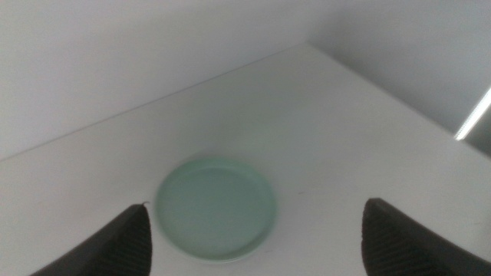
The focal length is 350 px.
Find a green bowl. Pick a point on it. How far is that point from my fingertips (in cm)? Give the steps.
Where the fingertips would meet: pixel (260, 223), depth ≈ 11.9 cm
Green bowl: pixel (215, 207), depth ≈ 55.6 cm
Forward = object depth − fingertip depth = 55.6 − 11.9 = 43.7 cm
Right of the fingertips ≈ -5.8 cm
Down from the fingertips ≈ 8.0 cm
Distance = √(forward² + right² + down²) = √(43.7² + (-5.8)² + 8.0²) = 44.8 cm
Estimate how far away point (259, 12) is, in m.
0.76
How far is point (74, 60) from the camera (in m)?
0.56
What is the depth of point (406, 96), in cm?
93.0
